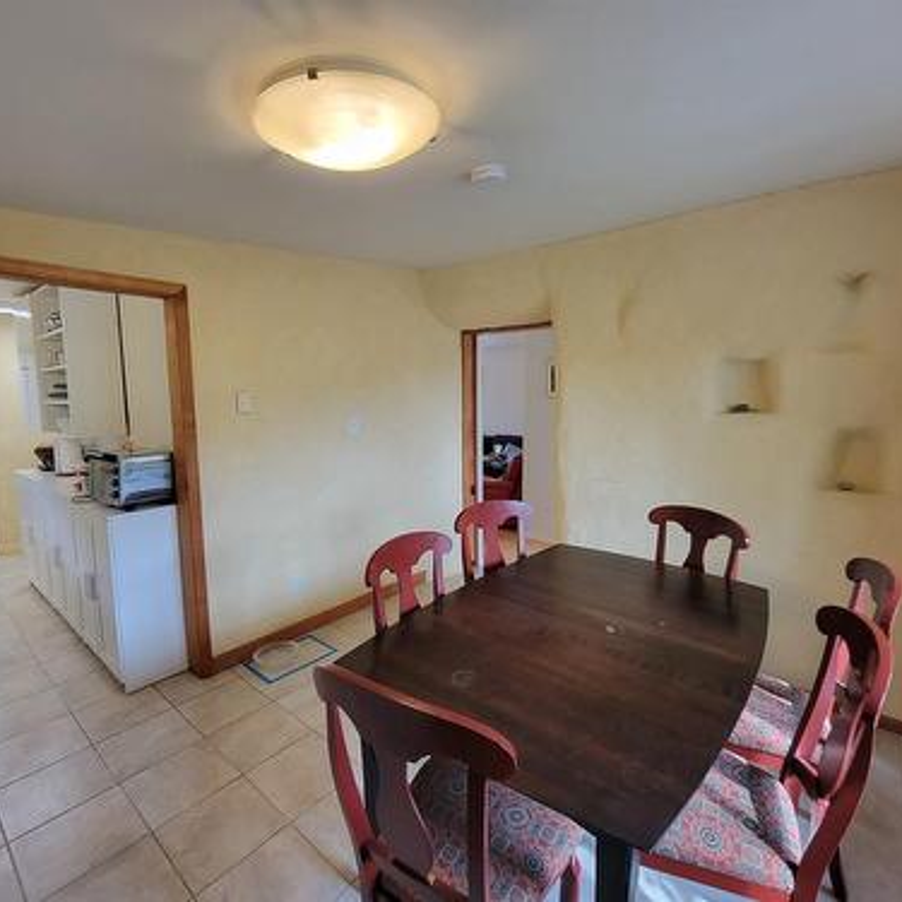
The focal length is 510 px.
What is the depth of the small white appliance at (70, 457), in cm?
350.2
